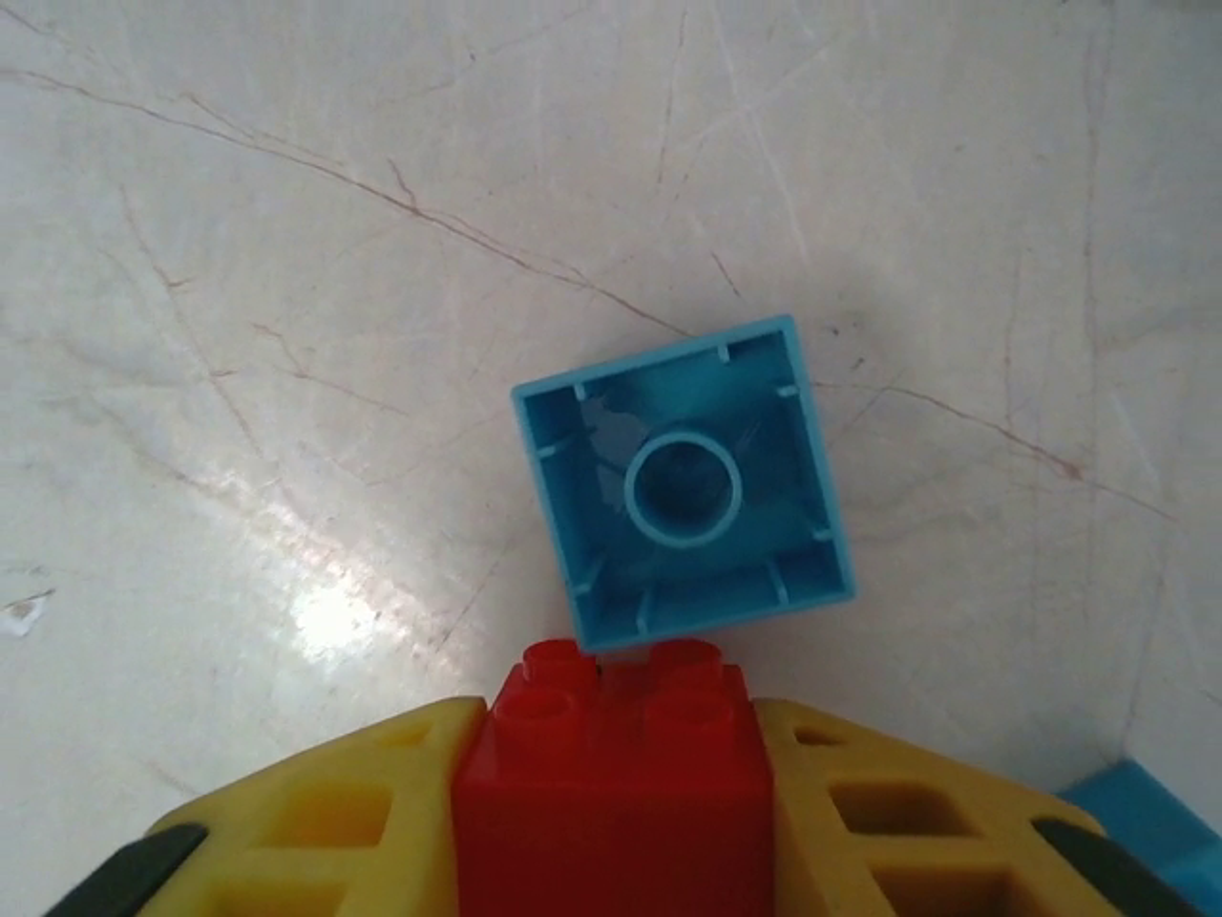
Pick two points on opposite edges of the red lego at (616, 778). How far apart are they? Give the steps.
Actual size ≈ 3.1 cm
Edges: (455, 778), (770, 778)
Size in the image = 770 - 455 = 315 px
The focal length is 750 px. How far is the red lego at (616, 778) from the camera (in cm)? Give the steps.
Depth = focal length × actual size / size in the image = 750 × 3.1 / 315 = 7.4 cm
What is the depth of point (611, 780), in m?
0.074
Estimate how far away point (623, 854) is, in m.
0.073
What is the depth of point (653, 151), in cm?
10.0
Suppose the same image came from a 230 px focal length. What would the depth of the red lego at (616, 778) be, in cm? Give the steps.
Depth = focal length × actual size / size in the image = 230 × 3.1 / 315 = 2.3 cm
